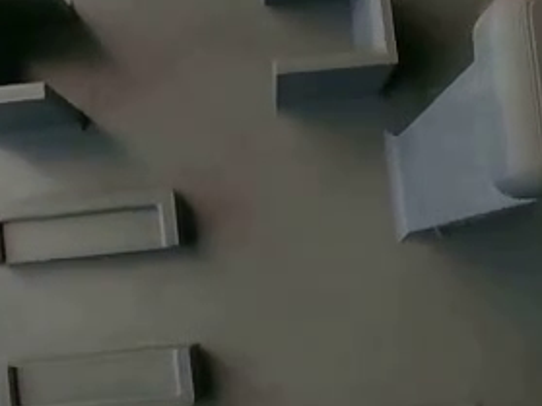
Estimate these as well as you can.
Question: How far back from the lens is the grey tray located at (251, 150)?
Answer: 24.0 cm.

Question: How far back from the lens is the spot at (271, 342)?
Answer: 23.6 cm.

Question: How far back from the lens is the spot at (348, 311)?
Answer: 23.7 cm.

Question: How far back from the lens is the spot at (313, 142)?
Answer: 24.0 cm.

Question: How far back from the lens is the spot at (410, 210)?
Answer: 22.7 cm.

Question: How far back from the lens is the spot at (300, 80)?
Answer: 21.3 cm.

